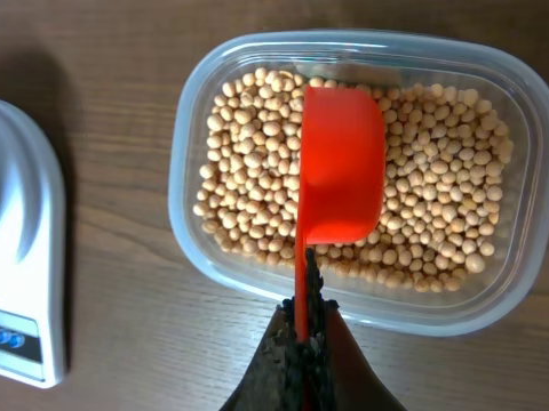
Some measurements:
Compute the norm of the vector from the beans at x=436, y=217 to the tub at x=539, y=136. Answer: 5.4 centimetres
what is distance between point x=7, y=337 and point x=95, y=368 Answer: 7.4 centimetres
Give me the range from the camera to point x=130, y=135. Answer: 27.3 centimetres
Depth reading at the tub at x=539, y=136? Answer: 12.9 centimetres
